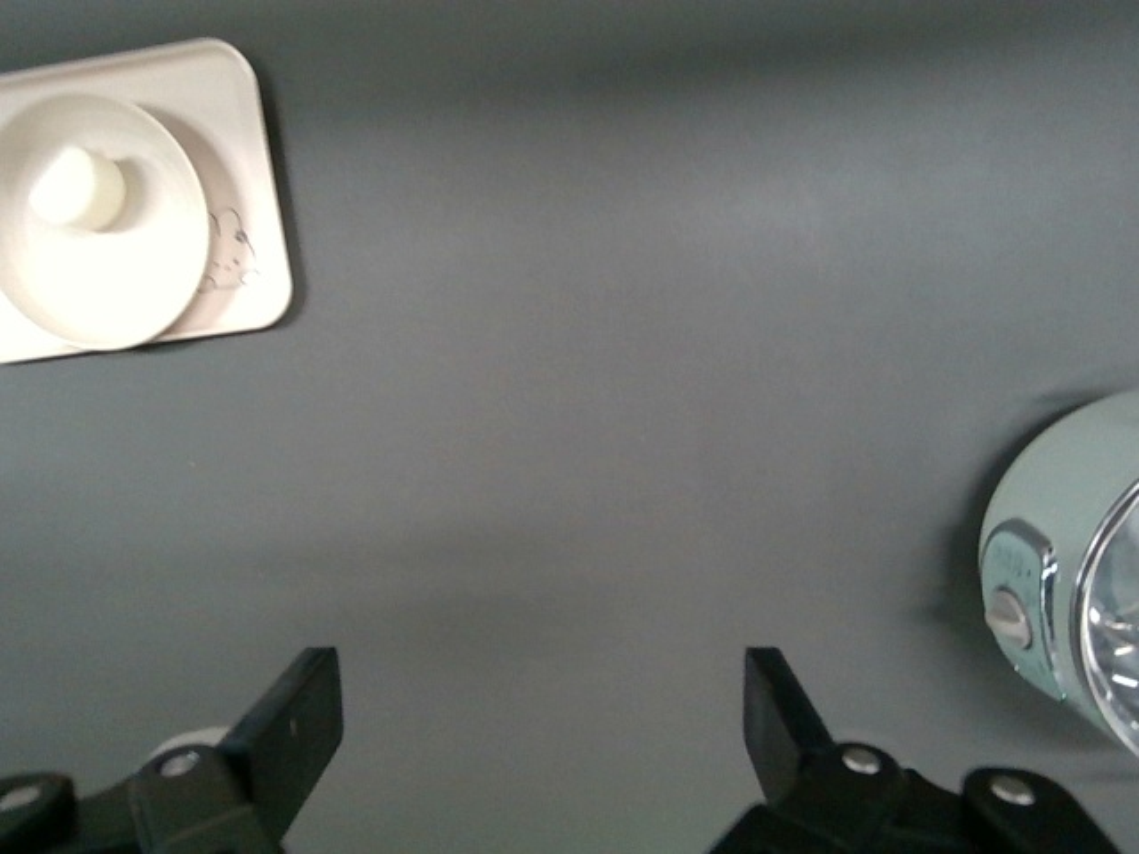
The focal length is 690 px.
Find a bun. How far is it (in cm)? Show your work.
Position in the image: (75, 185)
Edges: (65, 228), (94, 153)
Size in pixels = sqrt((94 - 65)**2 + (228 - 153)**2) = 80 px
Physical size ~ 6.1 cm
Depth = focal length * physical size / size in pixels = 690 * 6.1 / 80 = 52.6 cm
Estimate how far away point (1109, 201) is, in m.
0.493
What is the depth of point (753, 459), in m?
0.545
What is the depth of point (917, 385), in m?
0.525
